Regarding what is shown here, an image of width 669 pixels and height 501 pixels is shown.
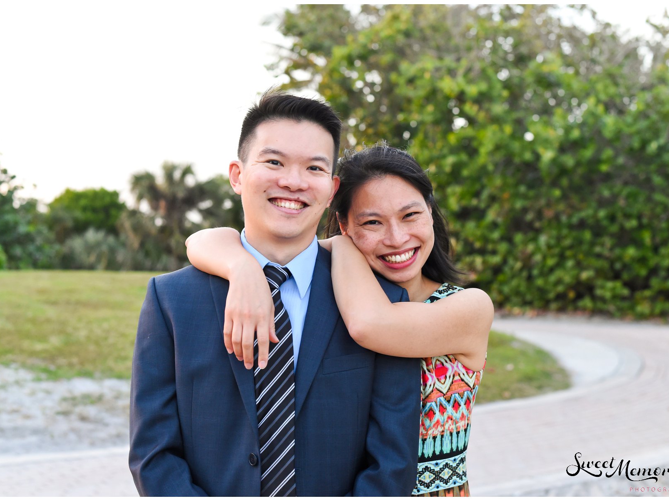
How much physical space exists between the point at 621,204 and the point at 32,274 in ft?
35.8

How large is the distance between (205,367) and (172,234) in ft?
73.4

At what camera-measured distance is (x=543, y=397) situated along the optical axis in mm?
6689

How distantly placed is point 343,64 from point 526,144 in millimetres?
4106

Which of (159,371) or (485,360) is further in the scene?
(485,360)

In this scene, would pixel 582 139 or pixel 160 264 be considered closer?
pixel 582 139

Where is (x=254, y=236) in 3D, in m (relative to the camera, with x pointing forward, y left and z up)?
(1.93, 0.25, 0.04)

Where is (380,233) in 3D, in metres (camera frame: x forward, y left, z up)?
(2.01, -0.15, 0.06)

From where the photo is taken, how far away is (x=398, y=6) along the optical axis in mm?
12502

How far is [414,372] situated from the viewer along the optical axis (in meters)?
1.85

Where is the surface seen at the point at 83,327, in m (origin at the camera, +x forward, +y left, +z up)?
(8.04, 3.29, -1.01)

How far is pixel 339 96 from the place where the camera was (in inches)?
514

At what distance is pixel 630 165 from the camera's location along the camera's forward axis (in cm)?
1077

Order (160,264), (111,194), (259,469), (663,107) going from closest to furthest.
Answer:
(259,469) → (663,107) → (160,264) → (111,194)

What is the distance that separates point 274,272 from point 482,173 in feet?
33.7

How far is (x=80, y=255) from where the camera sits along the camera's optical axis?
1970 cm

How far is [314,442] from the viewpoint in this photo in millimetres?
1722

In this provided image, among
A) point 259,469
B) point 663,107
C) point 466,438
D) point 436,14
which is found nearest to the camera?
point 259,469

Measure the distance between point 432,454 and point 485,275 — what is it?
10.7 m

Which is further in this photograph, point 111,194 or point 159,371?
point 111,194

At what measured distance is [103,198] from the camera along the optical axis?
32131 millimetres

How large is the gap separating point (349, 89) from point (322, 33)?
165cm

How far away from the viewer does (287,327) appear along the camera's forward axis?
5.84ft
